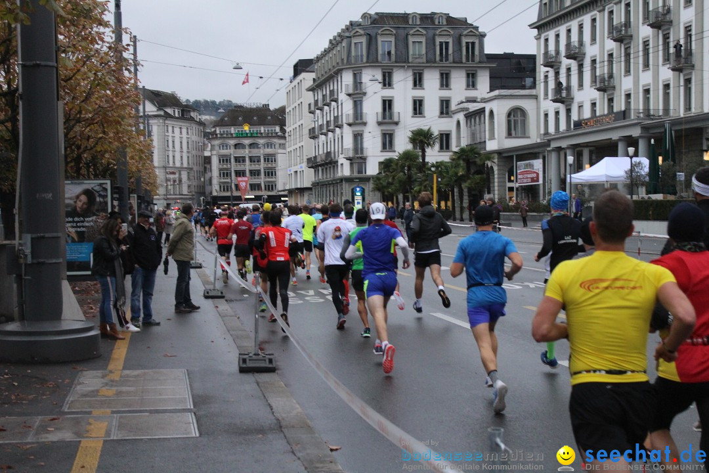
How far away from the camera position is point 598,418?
360cm

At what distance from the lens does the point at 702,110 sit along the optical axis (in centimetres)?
4419

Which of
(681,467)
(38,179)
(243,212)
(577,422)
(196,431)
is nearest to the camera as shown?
(577,422)

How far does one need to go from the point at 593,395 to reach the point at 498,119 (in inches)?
2543

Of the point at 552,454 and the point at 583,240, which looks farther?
the point at 583,240

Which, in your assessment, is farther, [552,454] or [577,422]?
[552,454]

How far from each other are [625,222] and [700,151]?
1716 inches

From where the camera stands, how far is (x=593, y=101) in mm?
56312

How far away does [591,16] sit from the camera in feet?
184

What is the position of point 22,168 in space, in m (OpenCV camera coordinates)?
(-3.81, -0.78, 9.66)

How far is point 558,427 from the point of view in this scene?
6.55 m

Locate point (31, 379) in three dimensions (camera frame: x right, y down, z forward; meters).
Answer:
(-3.15, 1.39, 8.23)

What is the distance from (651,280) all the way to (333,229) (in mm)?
9903

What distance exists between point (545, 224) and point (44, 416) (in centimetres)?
535

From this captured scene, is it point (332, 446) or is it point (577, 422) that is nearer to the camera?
point (577, 422)

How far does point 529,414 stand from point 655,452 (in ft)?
8.97

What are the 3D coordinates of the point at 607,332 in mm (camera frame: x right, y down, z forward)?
(1105, 420, 3676)

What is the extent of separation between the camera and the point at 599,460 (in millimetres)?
3516

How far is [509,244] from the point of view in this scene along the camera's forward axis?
7668mm

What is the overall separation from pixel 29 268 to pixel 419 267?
6077 millimetres

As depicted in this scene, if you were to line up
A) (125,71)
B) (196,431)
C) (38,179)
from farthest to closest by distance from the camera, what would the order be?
1. (125,71)
2. (38,179)
3. (196,431)

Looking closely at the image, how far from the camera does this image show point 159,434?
6.34 m

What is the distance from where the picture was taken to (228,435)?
637 cm
